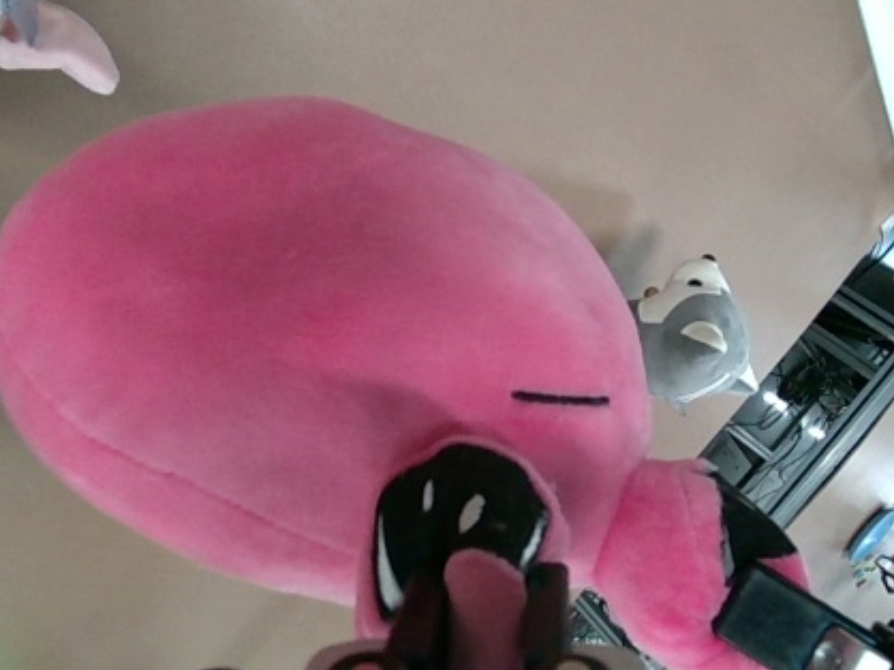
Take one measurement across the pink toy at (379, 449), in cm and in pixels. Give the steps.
Real size ≈ 11.7 cm
Edges: (276, 587), (559, 210)
Size in pixels = sqrt((559 - 276)^2 + (587 - 210)^2) = 471 px
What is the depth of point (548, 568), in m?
0.158
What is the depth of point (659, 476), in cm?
27.2
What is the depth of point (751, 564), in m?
0.280
